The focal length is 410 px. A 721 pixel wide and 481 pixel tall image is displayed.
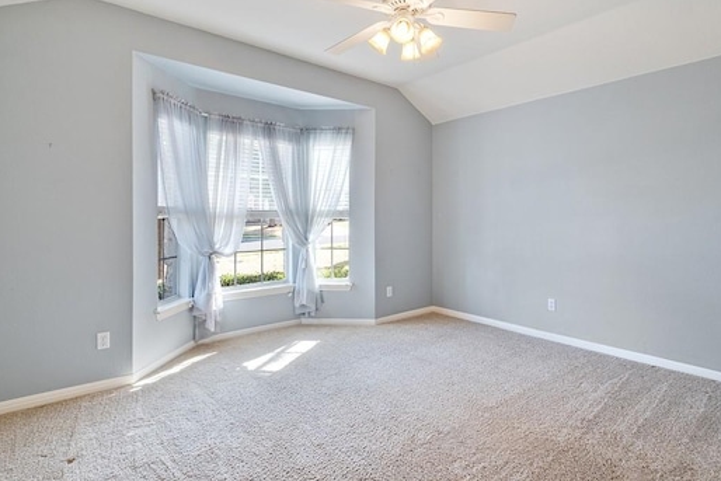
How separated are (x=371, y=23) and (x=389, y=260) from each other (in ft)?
8.38

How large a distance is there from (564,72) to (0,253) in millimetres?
4423

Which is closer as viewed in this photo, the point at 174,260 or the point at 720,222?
the point at 720,222

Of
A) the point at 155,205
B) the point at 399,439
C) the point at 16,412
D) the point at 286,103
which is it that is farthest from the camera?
the point at 286,103

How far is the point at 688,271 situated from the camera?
302 centimetres

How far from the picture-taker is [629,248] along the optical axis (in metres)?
3.37

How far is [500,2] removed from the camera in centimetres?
266

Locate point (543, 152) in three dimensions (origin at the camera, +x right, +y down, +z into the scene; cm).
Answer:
(185, -90, 393)

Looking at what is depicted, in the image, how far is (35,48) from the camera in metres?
2.73

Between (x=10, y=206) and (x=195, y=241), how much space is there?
136cm

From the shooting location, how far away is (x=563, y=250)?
3844 millimetres

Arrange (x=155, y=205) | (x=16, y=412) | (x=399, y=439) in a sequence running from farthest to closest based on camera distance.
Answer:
(x=155, y=205) → (x=16, y=412) → (x=399, y=439)

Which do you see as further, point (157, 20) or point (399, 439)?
point (157, 20)

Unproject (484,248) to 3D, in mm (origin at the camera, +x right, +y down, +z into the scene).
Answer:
(1422, 88, 4542)

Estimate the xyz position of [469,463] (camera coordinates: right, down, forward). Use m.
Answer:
(0.56, 1.12, 2.09)

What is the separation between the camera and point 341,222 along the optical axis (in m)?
4.84

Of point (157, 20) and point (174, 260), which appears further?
point (174, 260)

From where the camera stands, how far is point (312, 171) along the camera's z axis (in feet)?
15.1

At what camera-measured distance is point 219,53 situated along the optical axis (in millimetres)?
3464

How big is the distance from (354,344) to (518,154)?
257cm

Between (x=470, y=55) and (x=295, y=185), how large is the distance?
7.41 feet

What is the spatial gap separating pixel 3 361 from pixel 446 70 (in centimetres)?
420

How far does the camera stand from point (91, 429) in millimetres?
2553
